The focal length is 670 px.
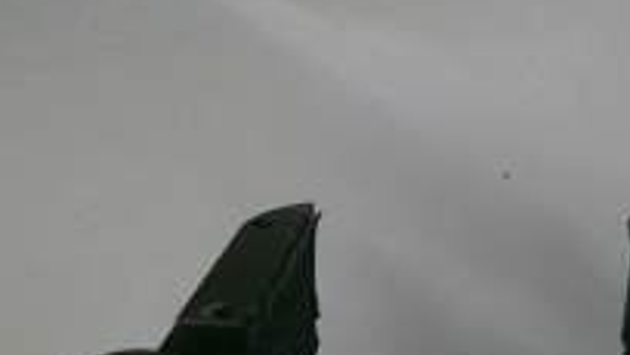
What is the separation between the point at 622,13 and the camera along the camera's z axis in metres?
0.19

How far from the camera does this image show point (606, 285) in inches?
5.50

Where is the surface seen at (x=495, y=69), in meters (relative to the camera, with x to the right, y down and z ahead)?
(0.051, -0.031, 0.187)

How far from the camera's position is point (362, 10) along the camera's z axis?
0.21 meters

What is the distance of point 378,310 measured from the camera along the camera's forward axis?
0.15m

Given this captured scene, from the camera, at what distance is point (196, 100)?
20.4 cm

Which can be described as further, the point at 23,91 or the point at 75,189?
the point at 23,91

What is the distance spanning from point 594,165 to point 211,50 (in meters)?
0.12

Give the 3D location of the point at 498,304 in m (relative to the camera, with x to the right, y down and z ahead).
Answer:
(0.041, 0.028, 0.143)

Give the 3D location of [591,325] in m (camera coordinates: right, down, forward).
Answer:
(0.059, 0.031, 0.135)

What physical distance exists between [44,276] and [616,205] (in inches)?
5.57

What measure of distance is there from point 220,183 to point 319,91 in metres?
0.04

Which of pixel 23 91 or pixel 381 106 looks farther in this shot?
pixel 23 91

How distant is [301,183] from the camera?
17.7 cm

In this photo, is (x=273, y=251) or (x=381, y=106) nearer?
(x=273, y=251)

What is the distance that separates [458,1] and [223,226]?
10.1cm

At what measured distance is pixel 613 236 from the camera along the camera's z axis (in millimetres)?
147

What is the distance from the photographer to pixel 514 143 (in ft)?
0.56

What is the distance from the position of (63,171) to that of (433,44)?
0.11 metres

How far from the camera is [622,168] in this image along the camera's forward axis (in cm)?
15.7

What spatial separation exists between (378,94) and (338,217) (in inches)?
1.68

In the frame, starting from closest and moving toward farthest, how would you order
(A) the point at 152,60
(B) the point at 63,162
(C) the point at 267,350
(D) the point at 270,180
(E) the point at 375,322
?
1. (C) the point at 267,350
2. (E) the point at 375,322
3. (D) the point at 270,180
4. (B) the point at 63,162
5. (A) the point at 152,60

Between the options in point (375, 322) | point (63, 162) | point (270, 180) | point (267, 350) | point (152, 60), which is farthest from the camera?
point (152, 60)
